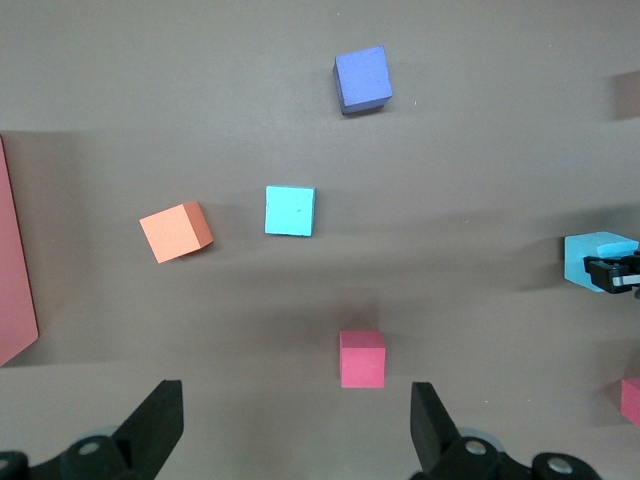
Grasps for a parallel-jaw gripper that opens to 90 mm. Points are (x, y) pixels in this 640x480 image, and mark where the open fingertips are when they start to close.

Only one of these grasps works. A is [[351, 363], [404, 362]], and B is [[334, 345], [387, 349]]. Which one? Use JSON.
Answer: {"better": "B", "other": "finger_hits_object"}

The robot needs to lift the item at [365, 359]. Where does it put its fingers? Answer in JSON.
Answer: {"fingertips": [[332, 358], [388, 356]]}

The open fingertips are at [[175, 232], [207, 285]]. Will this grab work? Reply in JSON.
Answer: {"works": false, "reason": "finger_hits_object"}

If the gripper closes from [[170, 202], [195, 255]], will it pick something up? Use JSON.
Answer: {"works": true}

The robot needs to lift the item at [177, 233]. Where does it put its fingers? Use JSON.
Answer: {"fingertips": [[170, 202], [187, 258]]}

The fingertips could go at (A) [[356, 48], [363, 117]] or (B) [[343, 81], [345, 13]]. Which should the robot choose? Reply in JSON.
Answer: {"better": "A", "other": "finger_hits_object"}

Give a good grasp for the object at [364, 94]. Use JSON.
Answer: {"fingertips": [[330, 89], [392, 76]]}

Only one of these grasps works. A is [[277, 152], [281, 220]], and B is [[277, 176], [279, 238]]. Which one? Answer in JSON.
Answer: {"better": "B", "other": "finger_hits_object"}

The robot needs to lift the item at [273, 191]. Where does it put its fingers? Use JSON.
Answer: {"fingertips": [[261, 207], [320, 211]]}

